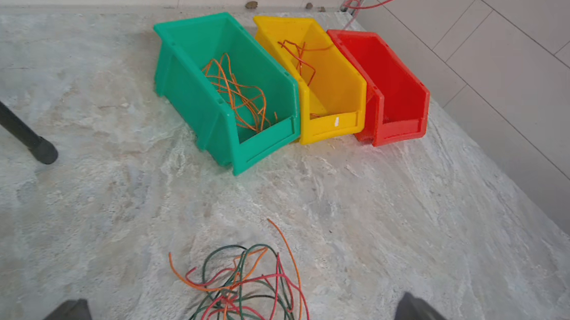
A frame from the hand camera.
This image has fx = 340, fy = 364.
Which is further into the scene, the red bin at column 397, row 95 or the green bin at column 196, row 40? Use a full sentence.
Looking at the red bin at column 397, row 95 and the green bin at column 196, row 40, the one further back is the red bin.

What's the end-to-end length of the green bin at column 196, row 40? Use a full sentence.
The maximum extent of the green bin at column 196, row 40 is roughly 185mm.

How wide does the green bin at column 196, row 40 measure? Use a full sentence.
The width across the green bin at column 196, row 40 works out to 129mm.

